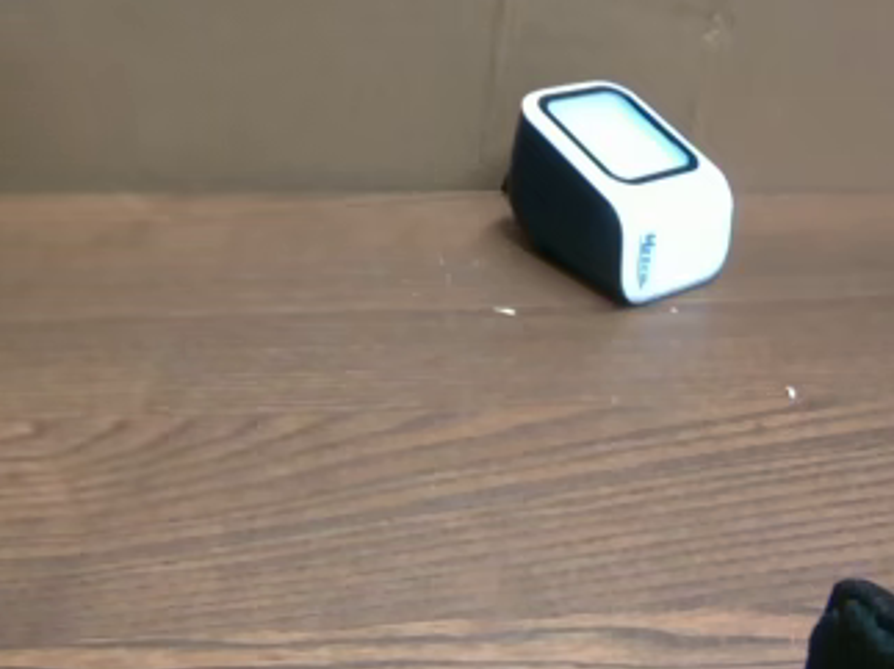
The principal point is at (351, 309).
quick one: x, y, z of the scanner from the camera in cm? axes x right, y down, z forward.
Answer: (14.5, -6.1, 47.7)
